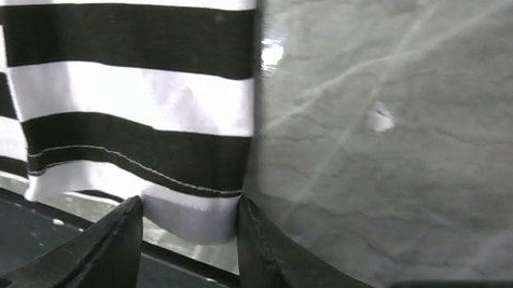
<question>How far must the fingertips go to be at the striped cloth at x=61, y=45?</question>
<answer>Approximately 75 millimetres.</answer>
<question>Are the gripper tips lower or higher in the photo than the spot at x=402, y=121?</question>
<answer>Lower.</answer>
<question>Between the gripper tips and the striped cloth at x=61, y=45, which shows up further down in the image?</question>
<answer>The gripper tips.</answer>
